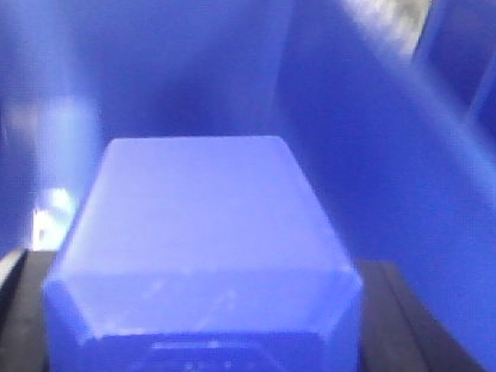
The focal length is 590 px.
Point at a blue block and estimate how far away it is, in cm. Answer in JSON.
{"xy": [203, 284], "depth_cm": 7.8}
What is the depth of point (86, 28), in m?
0.557
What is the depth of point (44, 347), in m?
0.090
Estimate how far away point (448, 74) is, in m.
0.571
